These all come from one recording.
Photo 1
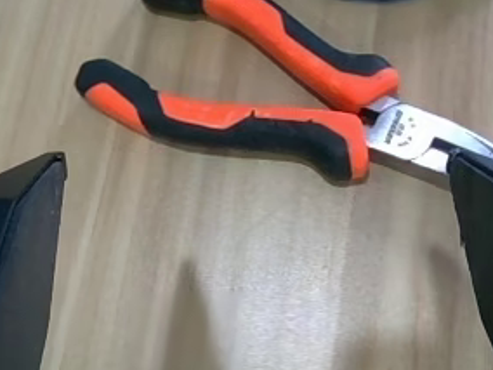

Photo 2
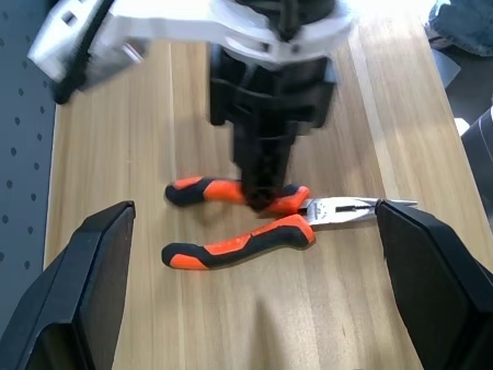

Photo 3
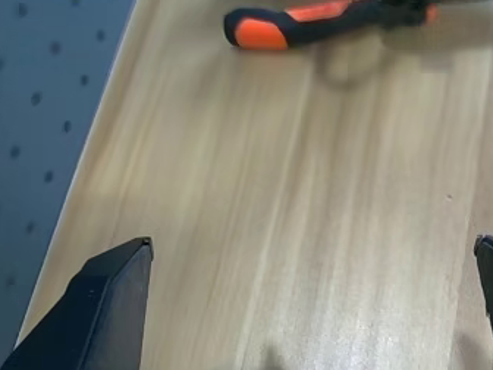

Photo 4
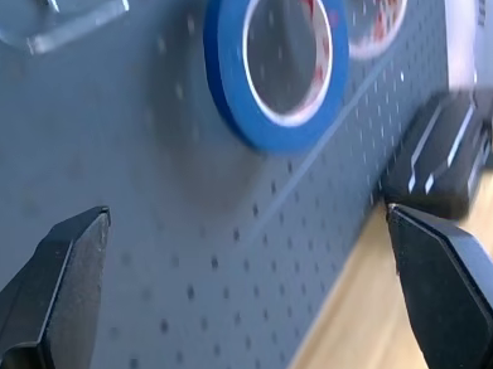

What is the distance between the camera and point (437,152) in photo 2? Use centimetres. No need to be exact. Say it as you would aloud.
twenty-nine centimetres

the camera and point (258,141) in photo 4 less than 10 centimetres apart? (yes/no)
no

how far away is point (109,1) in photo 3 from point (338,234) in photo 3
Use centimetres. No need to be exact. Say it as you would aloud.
sixteen centimetres

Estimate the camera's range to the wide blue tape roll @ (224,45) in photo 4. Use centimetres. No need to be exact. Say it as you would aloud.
twenty-five centimetres

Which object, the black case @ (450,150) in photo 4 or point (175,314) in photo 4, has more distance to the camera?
the black case @ (450,150) in photo 4

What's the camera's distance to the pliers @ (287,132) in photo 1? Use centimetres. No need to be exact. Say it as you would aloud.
twenty-one centimetres

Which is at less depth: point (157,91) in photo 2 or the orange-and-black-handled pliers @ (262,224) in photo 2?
the orange-and-black-handled pliers @ (262,224) in photo 2

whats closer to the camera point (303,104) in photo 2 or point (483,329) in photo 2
point (483,329) in photo 2

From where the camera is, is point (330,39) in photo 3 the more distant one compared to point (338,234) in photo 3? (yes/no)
yes

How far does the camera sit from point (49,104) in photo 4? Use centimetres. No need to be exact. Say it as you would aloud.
nineteen centimetres

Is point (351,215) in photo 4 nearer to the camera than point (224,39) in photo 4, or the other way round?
point (224,39) in photo 4

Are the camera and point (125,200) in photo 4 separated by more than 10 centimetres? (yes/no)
yes

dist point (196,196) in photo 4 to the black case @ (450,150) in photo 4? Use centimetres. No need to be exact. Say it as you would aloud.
thirty-four centimetres

